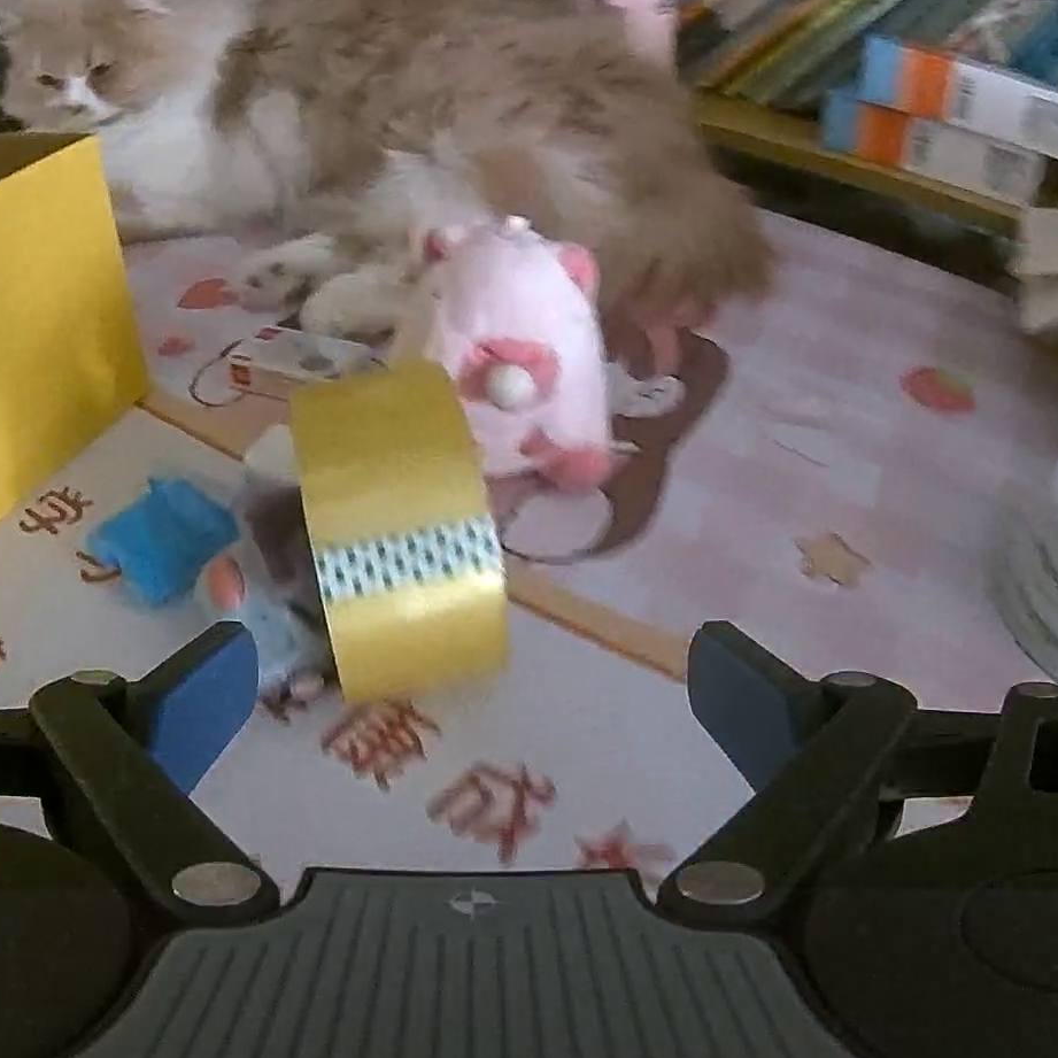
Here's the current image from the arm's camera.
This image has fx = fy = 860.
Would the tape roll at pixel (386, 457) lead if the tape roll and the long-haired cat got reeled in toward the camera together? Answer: yes
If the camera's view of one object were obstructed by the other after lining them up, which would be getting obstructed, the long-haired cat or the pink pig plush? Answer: the long-haired cat
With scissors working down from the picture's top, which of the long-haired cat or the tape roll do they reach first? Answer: the long-haired cat
